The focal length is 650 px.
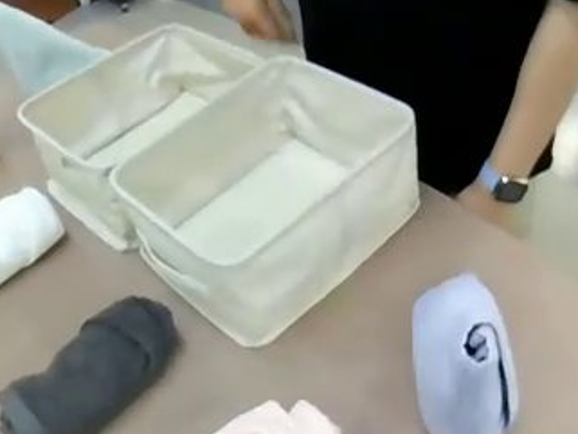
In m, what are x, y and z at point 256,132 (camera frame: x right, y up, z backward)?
(-0.040, 0.109, -0.837)

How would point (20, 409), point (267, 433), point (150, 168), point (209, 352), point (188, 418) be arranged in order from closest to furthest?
point (267, 433) → point (20, 409) → point (188, 418) → point (209, 352) → point (150, 168)

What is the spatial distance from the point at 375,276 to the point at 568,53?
0.328 m

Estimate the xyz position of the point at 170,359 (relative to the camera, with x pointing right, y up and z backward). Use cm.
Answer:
(-12.5, -15.1, -67.5)

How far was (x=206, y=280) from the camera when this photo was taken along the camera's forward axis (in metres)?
0.630

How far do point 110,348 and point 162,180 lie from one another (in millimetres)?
222

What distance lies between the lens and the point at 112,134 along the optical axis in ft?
3.080

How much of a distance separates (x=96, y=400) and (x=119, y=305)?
0.104m

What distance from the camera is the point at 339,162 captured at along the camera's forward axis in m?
0.840

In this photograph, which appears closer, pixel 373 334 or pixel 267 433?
pixel 267 433

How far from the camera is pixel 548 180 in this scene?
6.627 ft

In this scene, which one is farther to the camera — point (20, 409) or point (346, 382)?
point (346, 382)

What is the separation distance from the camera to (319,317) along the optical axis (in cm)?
68.9

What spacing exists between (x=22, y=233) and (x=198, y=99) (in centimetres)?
35.0

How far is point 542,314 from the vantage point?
2.164 ft

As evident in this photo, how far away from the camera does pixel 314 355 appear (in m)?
0.658

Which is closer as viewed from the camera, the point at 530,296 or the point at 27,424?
the point at 27,424

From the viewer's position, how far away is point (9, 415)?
56.4 centimetres

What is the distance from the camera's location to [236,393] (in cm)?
63.7

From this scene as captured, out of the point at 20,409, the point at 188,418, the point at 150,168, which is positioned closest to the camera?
the point at 20,409

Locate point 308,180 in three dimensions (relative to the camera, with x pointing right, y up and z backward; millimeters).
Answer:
(26, 46, -831)

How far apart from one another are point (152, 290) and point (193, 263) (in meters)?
0.143

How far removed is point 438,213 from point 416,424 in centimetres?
27.2
